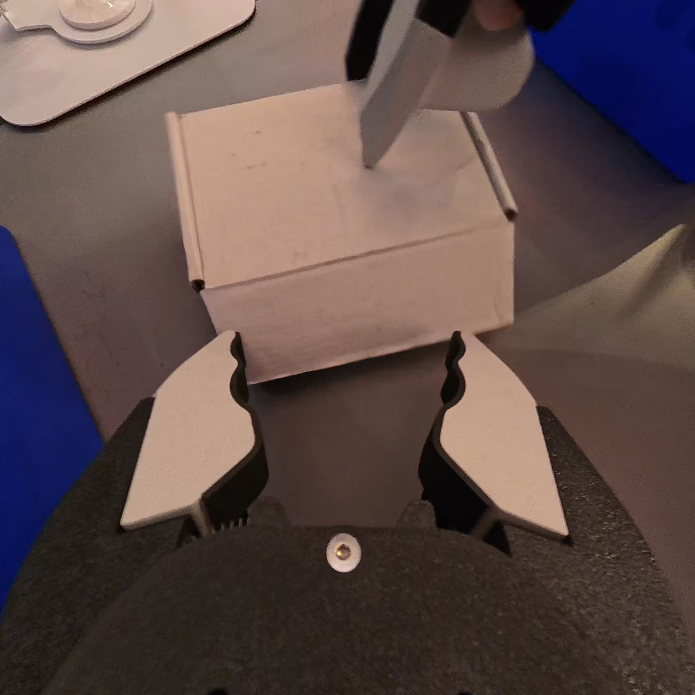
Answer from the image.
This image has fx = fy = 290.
Question: Nearer to camera: the spot at pixel (225, 60), or the spot at pixel (554, 171)?
Answer: It looks like the spot at pixel (554, 171) is nearer.

Question: Which object has the greater depth, the spot at pixel (418, 244) or the spot at pixel (157, 130)?
Answer: The spot at pixel (157, 130) is the farther one.

Question: Would you say the spot at pixel (418, 228) is behind the spot at pixel (264, 60), depth-wise, from the camera's view? (Y/N)
Answer: N.

Question: Can you tell how far the spot at pixel (381, 98) is from the camera (inches)?
Answer: Roughly 4.5 in from the viewpoint.

Question: how far away is the spot at pixel (225, 60) from the spot at pixel (381, 98)
(Unit: inches)
Answer: 8.6 in

